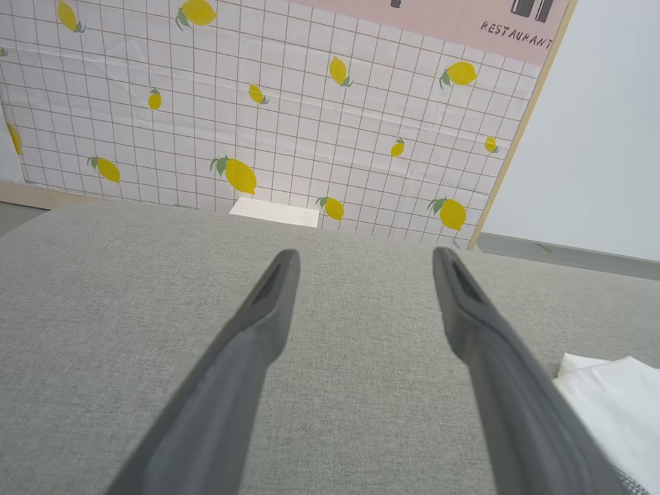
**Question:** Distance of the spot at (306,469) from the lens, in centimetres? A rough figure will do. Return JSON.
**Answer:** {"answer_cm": 19}

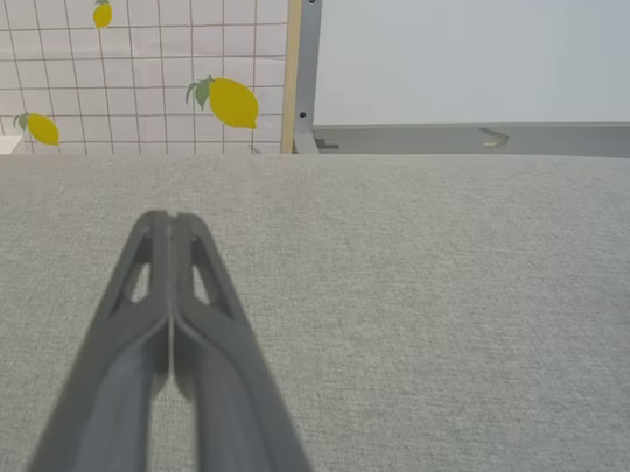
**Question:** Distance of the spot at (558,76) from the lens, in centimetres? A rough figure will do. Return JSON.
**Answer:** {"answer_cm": 119}

